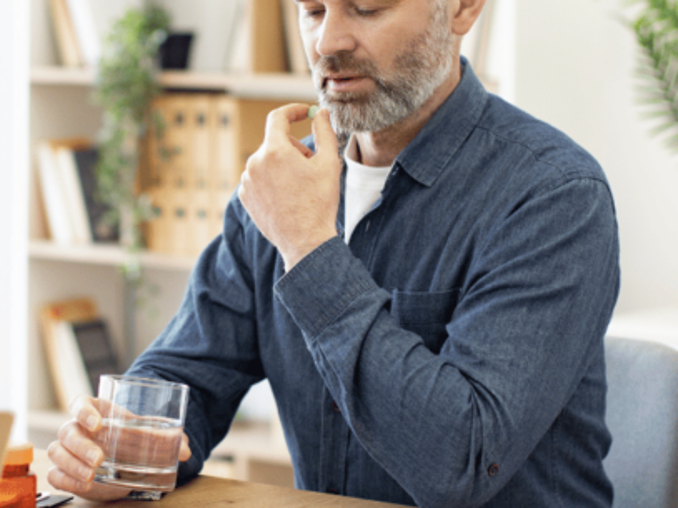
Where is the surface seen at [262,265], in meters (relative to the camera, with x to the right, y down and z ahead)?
(-0.09, 0.01, 1.88)

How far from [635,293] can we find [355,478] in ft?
7.28

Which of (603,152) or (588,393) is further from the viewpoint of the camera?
(603,152)

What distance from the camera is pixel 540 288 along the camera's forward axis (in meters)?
1.64

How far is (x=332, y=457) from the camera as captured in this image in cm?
182

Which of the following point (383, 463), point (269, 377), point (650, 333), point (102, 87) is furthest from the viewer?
point (102, 87)

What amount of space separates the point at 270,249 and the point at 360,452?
261 millimetres

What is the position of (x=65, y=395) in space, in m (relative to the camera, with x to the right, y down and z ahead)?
(-0.74, 0.39, 4.25)

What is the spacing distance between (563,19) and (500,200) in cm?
204

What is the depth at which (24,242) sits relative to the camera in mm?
4142

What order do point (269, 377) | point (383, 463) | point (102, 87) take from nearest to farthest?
point (383, 463) < point (269, 377) < point (102, 87)

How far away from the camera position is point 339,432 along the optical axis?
1812mm

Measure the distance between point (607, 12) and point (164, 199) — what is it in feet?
3.93

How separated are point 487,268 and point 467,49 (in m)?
2.05

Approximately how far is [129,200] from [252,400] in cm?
64

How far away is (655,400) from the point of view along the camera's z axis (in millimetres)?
1844

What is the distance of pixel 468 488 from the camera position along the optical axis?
1563 millimetres

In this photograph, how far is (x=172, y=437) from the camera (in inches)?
62.4

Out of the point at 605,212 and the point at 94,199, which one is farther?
the point at 94,199

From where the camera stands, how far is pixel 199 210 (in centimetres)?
405

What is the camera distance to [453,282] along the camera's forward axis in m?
1.75

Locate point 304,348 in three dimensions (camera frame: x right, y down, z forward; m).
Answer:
(-0.04, 0.11, 1.83)

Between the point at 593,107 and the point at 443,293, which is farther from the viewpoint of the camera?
the point at 593,107
